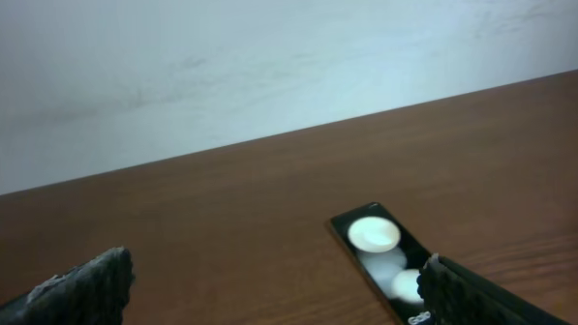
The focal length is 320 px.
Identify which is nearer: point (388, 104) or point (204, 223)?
point (204, 223)

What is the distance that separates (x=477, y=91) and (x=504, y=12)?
153 mm

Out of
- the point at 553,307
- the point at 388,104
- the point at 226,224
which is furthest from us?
the point at 388,104

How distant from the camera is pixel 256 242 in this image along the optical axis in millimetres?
391

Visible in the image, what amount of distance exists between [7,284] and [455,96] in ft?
2.68

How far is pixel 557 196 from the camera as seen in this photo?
37.8cm

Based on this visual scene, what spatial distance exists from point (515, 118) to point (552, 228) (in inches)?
10.90

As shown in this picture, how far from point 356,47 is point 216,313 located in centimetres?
49.3

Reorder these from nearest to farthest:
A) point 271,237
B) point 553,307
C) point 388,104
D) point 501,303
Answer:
point 501,303 < point 553,307 < point 271,237 < point 388,104

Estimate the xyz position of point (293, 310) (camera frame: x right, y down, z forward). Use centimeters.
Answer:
(0.4, 14.4, 30.5)

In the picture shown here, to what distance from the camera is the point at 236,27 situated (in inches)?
20.78

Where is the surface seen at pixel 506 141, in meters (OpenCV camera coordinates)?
(0.339, -0.033, 0.492)

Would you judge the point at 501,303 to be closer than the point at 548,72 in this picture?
Yes

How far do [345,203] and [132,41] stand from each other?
0.43 m

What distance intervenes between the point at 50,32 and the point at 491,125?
2.428ft

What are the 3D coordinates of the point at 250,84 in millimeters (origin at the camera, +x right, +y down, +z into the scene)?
(-72, -144, 579)

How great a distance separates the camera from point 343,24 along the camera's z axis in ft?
1.82

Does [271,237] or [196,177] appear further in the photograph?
[196,177]

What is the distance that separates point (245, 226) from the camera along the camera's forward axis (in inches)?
16.47

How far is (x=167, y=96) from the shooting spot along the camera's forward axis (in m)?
0.56

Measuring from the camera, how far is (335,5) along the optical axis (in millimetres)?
538

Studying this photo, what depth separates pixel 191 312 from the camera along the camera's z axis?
0.32 metres

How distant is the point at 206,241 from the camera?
1.332ft
